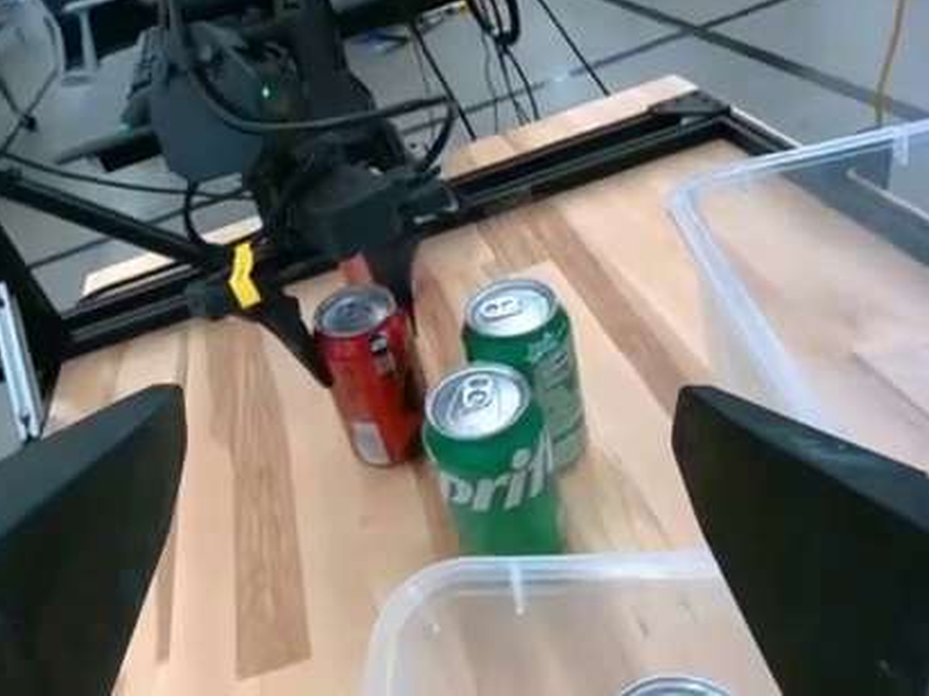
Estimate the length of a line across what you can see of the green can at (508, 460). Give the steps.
Actual size ≈ 6.2 cm
Opposite edges: (438, 484), (550, 447)
Apparent size = sqrt((550 - 438)^2 + (484 - 447)^2) = 118 px
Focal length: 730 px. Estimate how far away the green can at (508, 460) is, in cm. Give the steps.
Distance from the camera = focal length * actual size / apparent size = 730 * 6.2 / 118 = 38.4 cm
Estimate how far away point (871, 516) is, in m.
0.070
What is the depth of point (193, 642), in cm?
45.6
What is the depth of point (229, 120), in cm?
36.7
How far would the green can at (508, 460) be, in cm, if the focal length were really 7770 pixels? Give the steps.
Distance from the camera = focal length * actual size / apparent size = 7770 * 6.2 / 118 = 408.3 cm
